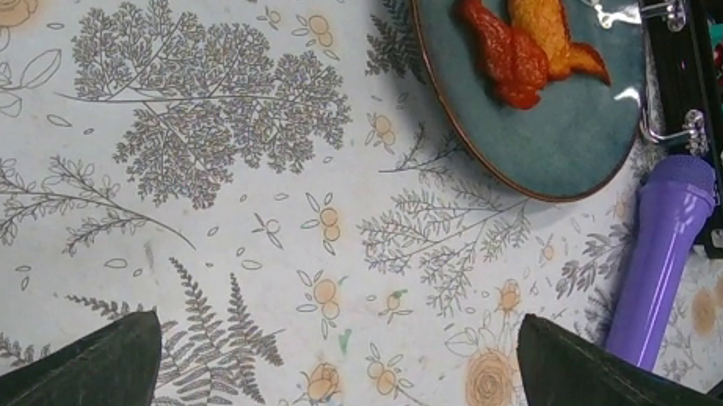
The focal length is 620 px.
(1) Suppose a fan blew on the purple tube at <679, 193> from the side that faces the centre of the picture. Which way would it get pushed, left or right?
Solution: Right.
(2) Which direction, left or right, do you sweep the purple tube at <679, 193> to get it closer to the gripper, as the camera sees it?
Solution: Left.
